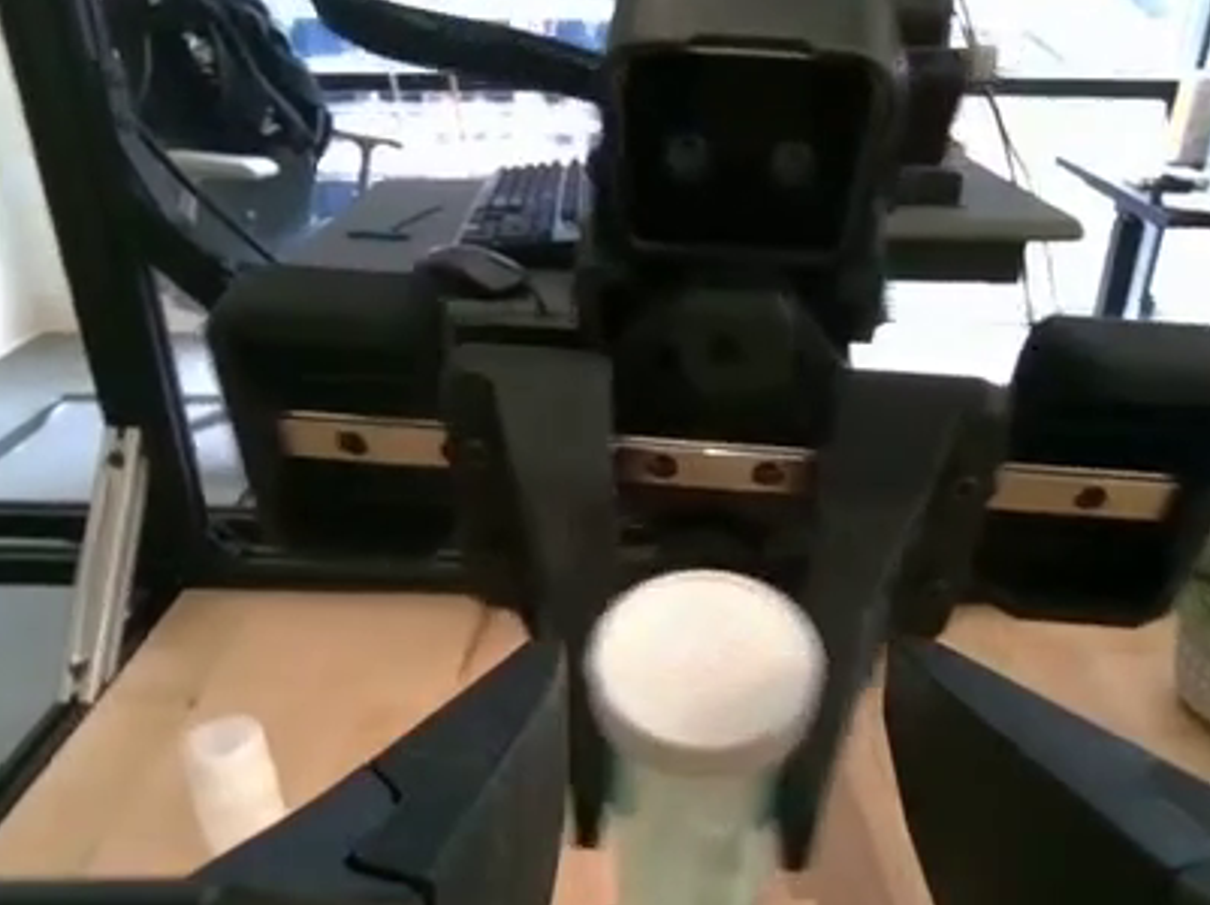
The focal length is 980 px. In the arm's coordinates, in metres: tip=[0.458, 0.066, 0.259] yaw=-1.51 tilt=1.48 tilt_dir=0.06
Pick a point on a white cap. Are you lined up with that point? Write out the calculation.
White cap: pixel (707, 653)
Spot straight below the gripper: (738, 731)
Gap right in the picture ≈ -0.003 m
Gap up in the picture ≈ 0.010 m
Picture right, in the arm's axes = (cos(yaw), sin(yaw)) = (cos(-1.51), sin(-1.51)) = (0.061, -0.998)
Picture up, in the arm's axes = (-sin(yaw), cos(yaw)) = (0.998, 0.061)
Move = gap right × picture right + gap up × picture up = -0.003 × (0.061, -0.998) + 0.010 × (0.998, 0.061) = (0.010, 0.004) m
Goal = tip + move = (0.458, 0.066) + (0.010, 0.004) = (0.468, 0.070) m
Distance to move = √(0.010² + 0.004²) = 0.011 m
Lined up (within 0.02 m)? 0.011 < 0.02, so yes
